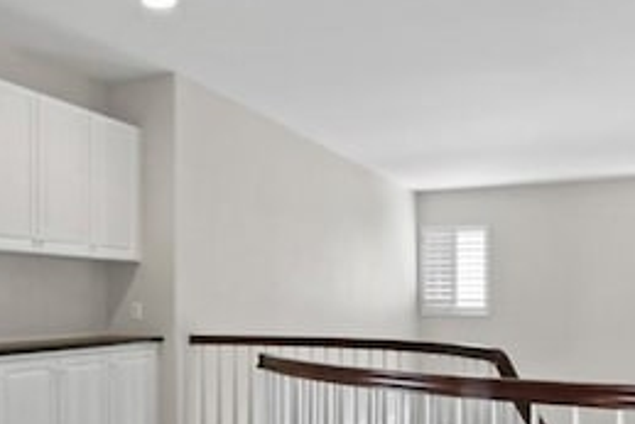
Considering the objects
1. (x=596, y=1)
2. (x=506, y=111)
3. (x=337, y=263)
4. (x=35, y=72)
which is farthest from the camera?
(x=337, y=263)

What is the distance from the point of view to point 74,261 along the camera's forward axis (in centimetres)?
493

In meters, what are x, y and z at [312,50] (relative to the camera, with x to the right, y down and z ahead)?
(-0.05, -0.96, 4.65)

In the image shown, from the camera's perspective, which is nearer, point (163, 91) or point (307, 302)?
point (163, 91)

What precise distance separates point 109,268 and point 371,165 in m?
3.95

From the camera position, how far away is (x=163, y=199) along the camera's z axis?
5.07 m

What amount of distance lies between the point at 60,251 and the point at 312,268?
318 centimetres

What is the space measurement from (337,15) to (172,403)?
8.74 ft

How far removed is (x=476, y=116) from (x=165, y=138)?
8.58 ft

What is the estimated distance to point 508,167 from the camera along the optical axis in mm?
8522

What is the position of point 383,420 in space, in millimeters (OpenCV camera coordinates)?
(234, 758, 2639)

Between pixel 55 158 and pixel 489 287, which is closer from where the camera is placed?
pixel 55 158

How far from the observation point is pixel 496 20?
4247 millimetres

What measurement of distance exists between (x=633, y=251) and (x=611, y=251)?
233 mm

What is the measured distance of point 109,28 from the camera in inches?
166

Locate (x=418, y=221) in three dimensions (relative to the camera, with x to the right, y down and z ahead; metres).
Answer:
(1.31, 0.17, 10.11)

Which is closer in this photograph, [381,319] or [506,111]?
[506,111]

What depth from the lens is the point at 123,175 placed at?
4.96 m

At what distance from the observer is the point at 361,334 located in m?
8.21

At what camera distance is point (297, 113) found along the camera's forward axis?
6.18 meters

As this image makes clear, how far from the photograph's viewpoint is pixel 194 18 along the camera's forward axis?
4.12 metres

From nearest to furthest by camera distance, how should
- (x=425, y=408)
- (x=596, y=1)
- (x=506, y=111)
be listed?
(x=425, y=408) → (x=596, y=1) → (x=506, y=111)

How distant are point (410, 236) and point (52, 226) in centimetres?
629
